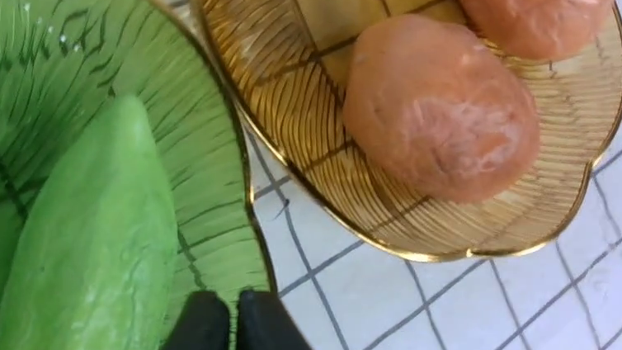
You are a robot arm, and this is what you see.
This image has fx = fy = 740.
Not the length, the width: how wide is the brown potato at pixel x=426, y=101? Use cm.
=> 6.0 centimetres
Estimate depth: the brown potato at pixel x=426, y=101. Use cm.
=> 27.3 centimetres
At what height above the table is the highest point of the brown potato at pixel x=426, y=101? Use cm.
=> 6.0 centimetres
